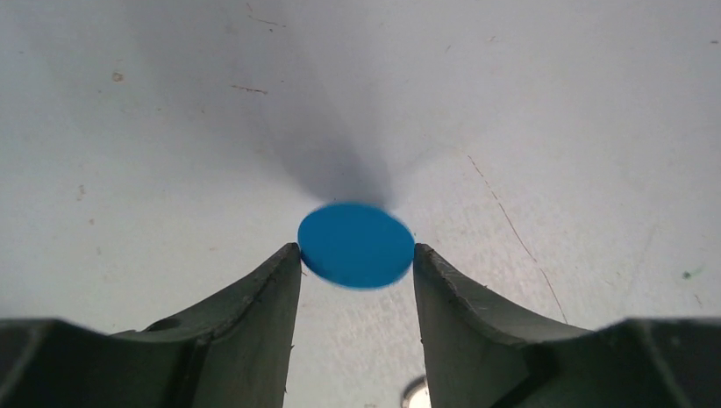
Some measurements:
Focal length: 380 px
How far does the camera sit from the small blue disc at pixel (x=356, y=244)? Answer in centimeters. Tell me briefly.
About 15.5cm.
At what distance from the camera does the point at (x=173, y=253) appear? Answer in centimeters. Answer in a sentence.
The depth is 18.7cm.
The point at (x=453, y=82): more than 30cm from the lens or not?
no
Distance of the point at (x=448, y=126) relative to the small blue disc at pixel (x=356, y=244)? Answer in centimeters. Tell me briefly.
Around 6.8cm.
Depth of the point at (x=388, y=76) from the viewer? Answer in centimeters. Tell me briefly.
About 16.4cm.
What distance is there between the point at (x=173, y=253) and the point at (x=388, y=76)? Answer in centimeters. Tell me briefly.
~13.4cm
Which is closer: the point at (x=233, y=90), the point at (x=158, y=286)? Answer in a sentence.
The point at (x=233, y=90) is nearer the lens.
